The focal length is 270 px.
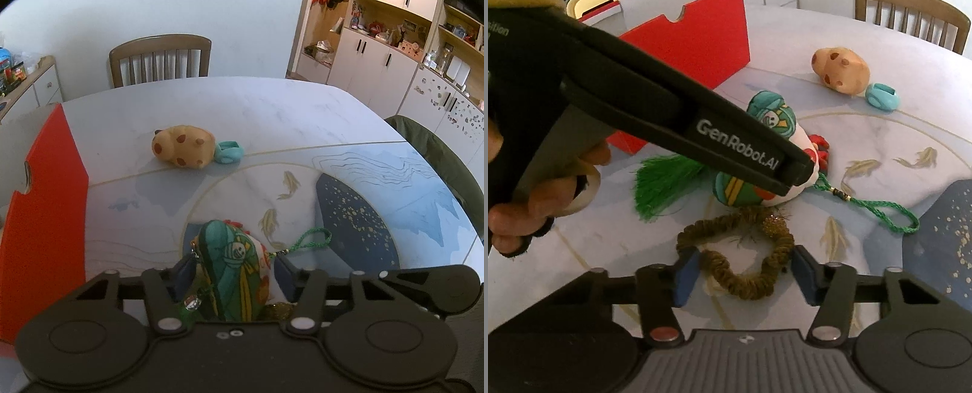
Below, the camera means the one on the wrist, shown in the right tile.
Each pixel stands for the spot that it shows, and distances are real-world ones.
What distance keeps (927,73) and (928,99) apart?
0.081m

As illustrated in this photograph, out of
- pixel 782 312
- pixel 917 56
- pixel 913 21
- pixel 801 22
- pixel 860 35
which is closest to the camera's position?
pixel 782 312

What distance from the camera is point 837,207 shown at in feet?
0.606

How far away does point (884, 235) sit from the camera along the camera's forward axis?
0.165m

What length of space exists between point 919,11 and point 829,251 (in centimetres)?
102.3

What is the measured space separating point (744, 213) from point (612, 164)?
14.7 centimetres

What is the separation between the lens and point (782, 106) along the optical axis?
0.169 m

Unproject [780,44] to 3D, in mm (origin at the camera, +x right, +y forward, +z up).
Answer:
(74, 368, 230)

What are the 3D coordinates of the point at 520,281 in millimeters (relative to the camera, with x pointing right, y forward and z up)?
(-187, 185, -77)

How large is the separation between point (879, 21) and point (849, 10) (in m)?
0.189

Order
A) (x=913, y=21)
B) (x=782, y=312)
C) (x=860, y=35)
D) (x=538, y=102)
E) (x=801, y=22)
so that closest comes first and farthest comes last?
(x=538, y=102)
(x=782, y=312)
(x=860, y=35)
(x=801, y=22)
(x=913, y=21)

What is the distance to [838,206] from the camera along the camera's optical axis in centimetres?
18.5

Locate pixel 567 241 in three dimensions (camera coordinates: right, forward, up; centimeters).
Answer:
(-13.9, 20.5, -3.9)

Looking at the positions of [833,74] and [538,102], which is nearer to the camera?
[538,102]

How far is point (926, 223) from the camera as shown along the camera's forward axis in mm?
163

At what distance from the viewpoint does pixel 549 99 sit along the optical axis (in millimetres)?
71

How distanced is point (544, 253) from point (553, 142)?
0.529ft

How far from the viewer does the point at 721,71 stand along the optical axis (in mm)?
303

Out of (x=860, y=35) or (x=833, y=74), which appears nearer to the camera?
(x=833, y=74)

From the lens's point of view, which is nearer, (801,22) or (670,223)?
(670,223)

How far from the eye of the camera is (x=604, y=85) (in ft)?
0.192

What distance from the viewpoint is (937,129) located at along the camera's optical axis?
21.8 centimetres

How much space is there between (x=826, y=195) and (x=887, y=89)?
15.0cm
